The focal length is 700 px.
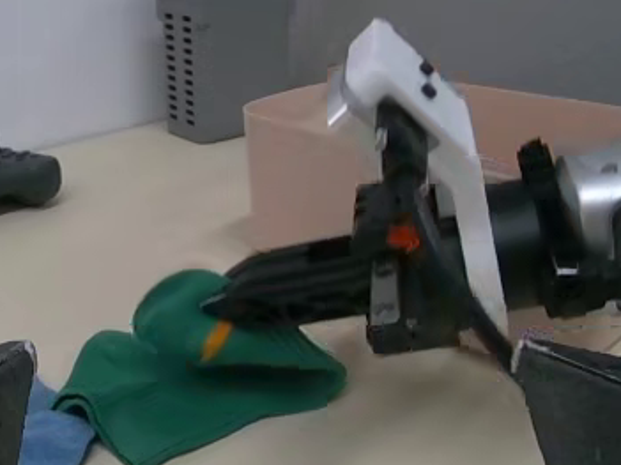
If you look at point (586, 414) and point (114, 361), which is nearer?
point (586, 414)

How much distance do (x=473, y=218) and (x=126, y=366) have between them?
16.9 centimetres

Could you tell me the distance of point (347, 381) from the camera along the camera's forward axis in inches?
12.93

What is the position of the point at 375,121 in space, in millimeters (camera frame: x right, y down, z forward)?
(19, -33, 219)

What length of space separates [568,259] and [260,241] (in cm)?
23.2

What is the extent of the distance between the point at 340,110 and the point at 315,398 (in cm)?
14.2

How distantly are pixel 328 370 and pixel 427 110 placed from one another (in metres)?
0.15

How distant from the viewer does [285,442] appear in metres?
0.28

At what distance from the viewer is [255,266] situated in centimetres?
28.5

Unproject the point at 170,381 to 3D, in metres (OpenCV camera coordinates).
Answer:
(-0.063, 0.067, 0.310)

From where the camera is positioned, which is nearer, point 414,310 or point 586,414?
point 586,414

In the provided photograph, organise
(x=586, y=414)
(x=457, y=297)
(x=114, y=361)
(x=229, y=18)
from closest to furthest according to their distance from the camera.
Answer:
1. (x=586, y=414)
2. (x=457, y=297)
3. (x=114, y=361)
4. (x=229, y=18)

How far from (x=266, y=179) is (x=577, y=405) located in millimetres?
343

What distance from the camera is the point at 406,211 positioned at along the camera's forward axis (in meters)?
0.22

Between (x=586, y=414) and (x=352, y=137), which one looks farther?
(x=352, y=137)

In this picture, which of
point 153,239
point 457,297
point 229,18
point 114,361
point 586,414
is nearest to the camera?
point 586,414

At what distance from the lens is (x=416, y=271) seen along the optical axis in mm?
240

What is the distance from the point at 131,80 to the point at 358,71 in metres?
0.56

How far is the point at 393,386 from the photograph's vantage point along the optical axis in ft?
1.07

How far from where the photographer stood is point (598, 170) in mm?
244

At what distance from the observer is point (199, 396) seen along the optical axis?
304mm

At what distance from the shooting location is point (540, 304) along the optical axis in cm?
25.8

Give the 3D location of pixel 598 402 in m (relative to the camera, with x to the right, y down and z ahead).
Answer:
(0.033, 0.020, 0.084)
